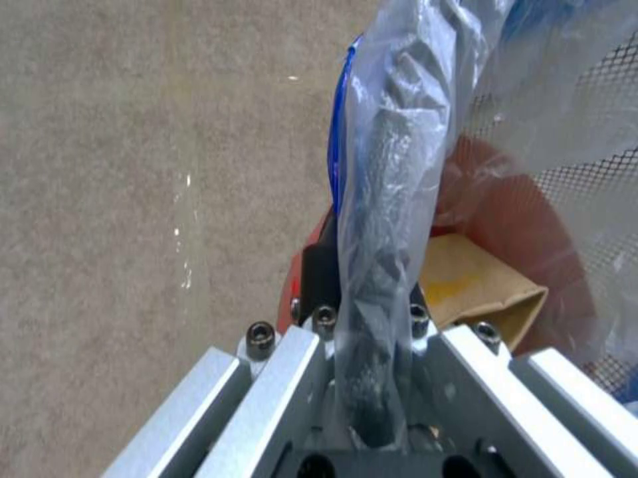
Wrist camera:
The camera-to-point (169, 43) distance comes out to 62 cm.
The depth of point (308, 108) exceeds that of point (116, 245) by 17 cm.
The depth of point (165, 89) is 58 cm.
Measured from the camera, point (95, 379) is 39 cm away.
